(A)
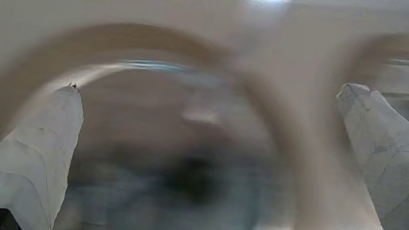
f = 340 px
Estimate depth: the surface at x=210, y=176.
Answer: 31.2 centimetres.
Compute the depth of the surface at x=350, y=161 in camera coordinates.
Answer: 37.8 centimetres.
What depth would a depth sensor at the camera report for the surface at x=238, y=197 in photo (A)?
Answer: 31.6 centimetres.
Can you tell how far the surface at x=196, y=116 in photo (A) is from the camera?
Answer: 32.7 centimetres.
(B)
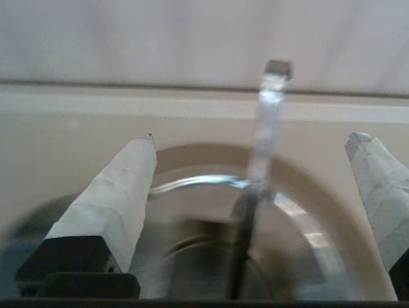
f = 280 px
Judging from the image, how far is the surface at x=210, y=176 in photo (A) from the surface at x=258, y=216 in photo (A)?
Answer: 5.9 centimetres.
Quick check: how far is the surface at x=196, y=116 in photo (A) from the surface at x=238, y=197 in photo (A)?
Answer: 8.6 centimetres.
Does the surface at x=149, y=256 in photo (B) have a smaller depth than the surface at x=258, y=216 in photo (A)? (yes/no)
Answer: Yes.
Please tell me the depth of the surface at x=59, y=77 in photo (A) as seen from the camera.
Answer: 29.1 centimetres.
